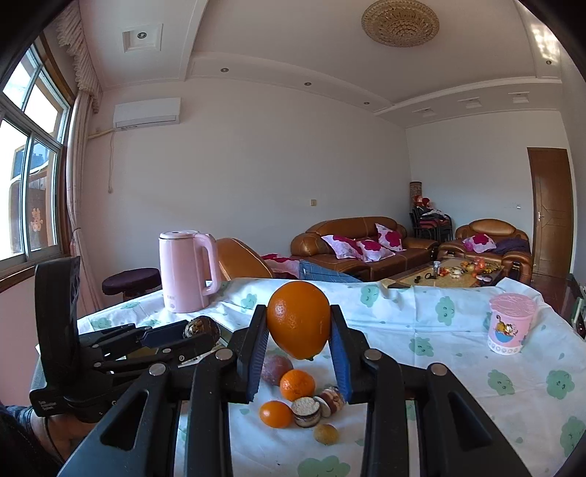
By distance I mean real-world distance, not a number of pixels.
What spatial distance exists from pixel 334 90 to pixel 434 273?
2.921m

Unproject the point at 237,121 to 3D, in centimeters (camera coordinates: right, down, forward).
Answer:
(-71.3, -161.6, 236.7)

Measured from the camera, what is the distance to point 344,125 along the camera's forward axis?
3158 mm

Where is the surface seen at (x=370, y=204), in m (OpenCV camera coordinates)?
(1.239, -0.796, 3.518)

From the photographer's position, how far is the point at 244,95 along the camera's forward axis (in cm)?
234.7

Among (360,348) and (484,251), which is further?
(484,251)

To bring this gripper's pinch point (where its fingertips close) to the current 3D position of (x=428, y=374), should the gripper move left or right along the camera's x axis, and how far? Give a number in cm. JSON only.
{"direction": "right", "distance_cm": 4.7}

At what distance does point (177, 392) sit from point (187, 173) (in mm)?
2572

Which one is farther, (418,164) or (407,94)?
(418,164)

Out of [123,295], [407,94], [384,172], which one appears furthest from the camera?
[384,172]

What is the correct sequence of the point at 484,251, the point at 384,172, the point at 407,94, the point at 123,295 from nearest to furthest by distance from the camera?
the point at 123,295 < the point at 484,251 < the point at 407,94 < the point at 384,172

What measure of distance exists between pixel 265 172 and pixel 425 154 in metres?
3.364

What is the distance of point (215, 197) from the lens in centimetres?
234.8

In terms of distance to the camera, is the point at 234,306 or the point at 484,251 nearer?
the point at 234,306

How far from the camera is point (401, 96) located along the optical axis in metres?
2.811

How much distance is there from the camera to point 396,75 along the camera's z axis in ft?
7.253

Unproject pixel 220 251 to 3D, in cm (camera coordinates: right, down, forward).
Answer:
(-49.9, -1.1, 143.3)

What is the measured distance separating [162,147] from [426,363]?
2747 mm

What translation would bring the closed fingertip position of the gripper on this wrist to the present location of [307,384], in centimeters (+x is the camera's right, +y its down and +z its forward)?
(1.4, 13.3, 12.5)

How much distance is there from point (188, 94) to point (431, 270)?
3269mm

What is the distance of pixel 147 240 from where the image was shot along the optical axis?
2.018m

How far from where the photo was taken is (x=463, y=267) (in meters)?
1.555

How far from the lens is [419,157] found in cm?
385.0

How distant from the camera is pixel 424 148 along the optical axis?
3695mm

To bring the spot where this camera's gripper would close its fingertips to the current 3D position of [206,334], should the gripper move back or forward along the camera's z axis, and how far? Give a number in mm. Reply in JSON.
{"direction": "forward", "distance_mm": 59}

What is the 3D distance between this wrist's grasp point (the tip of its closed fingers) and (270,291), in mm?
460

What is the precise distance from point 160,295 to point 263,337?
2.211ft
